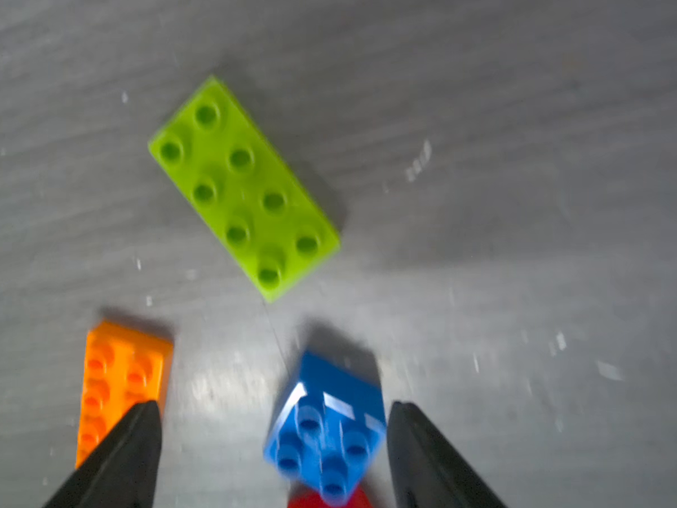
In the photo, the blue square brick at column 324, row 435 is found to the right of the gripper.
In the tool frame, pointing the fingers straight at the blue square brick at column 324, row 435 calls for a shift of 1.1 cm right and 2.8 cm down.
